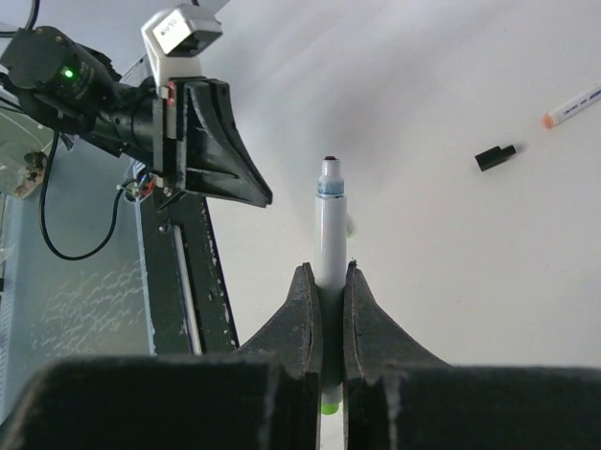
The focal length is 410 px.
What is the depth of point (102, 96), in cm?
36.7
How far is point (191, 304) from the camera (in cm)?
50.8
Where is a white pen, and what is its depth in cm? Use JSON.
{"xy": [593, 95], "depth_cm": 34.4}
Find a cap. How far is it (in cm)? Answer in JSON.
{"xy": [495, 155], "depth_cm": 36.9}
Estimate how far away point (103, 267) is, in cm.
63.2
